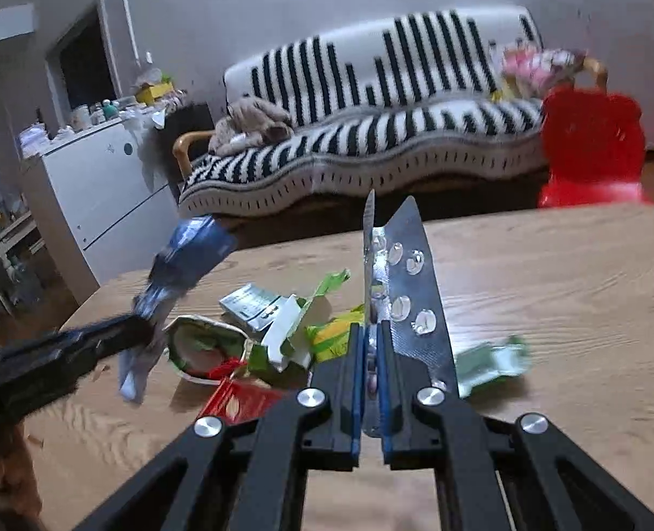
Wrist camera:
### How far away does the point at (340, 93) sit from the point where this was shot?
Approx. 136.8 cm

### Estimate the camera's range to the point at (492, 85).
Approx. 115.3 cm

### Let me know the depth of the point at (491, 409).
Approx. 20.9 cm

### camera distance: the point at (348, 364) less than the point at (415, 151)?
Yes

### Give me the direct distance from the point at (340, 93) to the point at (493, 173).
Approx. 83.1 cm

### Range to the point at (493, 173)?
Approx. 88.9 cm

### In the actual world, the point at (348, 364) is how far from the point at (613, 383)?
Approx. 23.7 cm

